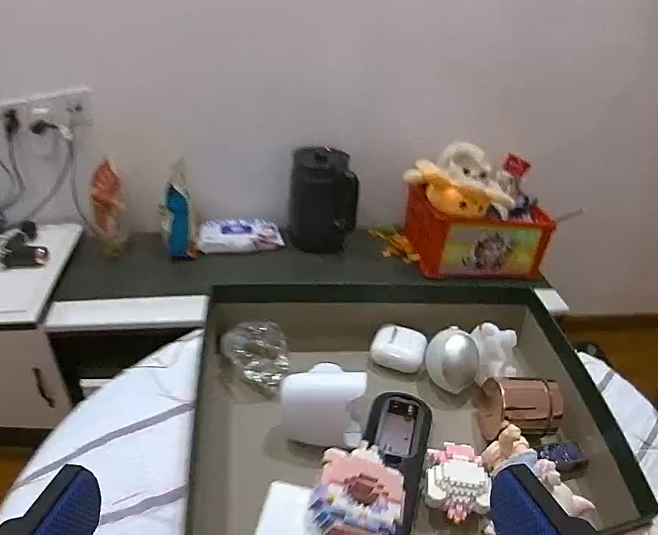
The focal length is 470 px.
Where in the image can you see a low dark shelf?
(302, 269)

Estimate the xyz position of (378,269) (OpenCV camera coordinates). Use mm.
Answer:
(112, 2, 1082)

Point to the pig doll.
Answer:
(555, 488)

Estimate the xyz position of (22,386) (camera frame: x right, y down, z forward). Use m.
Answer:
(-0.687, 0.249, 0.878)

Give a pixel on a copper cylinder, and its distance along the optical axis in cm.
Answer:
(520, 401), 29.7 cm

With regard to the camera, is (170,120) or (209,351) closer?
(209,351)

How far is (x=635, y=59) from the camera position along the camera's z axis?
1081mm

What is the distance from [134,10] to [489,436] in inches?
40.83

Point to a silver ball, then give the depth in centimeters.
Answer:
(448, 358), 33.8 centimeters

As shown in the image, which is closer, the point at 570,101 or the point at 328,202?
the point at 328,202

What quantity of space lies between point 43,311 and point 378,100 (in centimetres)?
88.2

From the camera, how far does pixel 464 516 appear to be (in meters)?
0.246

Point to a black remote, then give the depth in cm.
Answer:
[398,434], 30.8 cm

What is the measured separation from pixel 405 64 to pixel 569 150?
55.6 cm

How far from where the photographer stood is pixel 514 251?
107.3cm

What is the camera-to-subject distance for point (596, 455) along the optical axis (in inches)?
10.97

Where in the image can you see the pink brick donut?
(362, 503)

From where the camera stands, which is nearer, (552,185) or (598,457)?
(598,457)

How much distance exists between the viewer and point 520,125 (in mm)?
1163

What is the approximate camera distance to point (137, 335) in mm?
885

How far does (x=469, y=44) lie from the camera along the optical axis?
1033mm

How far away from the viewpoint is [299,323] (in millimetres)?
379

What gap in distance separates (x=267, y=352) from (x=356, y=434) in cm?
8.7
